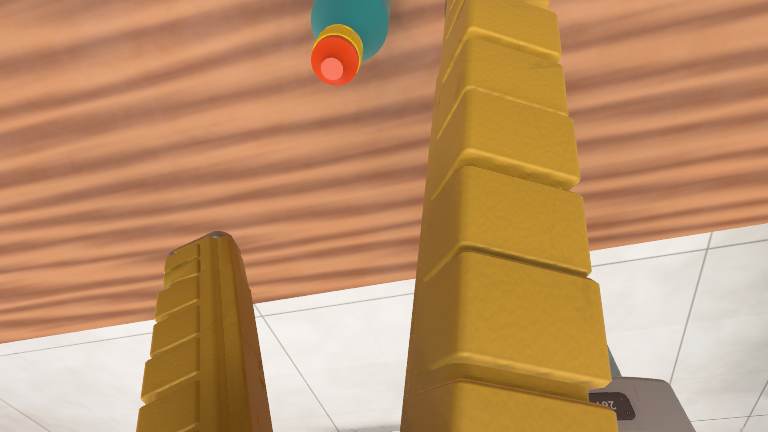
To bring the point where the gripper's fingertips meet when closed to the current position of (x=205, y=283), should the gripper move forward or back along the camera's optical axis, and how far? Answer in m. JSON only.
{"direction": "back", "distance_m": 0.018}

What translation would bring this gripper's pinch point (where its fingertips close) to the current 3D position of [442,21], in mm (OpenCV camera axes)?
(48, -174, 237)

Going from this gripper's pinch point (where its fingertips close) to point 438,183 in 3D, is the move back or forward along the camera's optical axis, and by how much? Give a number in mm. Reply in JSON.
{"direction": "back", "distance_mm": 79}

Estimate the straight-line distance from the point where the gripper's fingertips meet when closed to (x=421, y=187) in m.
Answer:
0.351

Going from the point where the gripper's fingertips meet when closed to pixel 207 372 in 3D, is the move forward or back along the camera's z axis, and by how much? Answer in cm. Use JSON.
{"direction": "back", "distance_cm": 4.5}

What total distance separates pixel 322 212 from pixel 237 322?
0.409 metres

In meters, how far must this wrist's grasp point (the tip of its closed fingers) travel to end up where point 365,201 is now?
0.363

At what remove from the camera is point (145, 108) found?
1.438 ft

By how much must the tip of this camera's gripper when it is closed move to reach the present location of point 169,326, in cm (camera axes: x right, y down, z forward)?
(-6.2, 3.2, -3.0)

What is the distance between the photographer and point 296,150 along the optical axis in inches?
18.24

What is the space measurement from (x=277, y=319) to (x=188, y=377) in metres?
1.880

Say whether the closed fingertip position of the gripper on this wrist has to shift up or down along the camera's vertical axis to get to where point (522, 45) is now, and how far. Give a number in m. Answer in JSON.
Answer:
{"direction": "up", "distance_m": 0.026}

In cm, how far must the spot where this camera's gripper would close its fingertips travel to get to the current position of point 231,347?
6.7

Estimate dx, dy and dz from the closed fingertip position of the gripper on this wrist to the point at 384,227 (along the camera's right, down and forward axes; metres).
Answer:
(-0.004, 0.017, 0.385)

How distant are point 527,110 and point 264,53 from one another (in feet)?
1.288

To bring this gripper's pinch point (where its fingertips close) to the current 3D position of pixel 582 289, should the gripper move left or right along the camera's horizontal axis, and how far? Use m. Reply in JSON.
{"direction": "right", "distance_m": 0.017}

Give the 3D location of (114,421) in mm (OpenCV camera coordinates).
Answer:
(-1619, 1234, 2511)

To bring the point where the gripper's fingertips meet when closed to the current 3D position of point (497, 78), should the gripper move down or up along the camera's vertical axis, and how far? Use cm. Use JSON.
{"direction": "up", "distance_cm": 1.8}

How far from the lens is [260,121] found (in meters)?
0.443

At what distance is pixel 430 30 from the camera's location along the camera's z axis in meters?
0.383
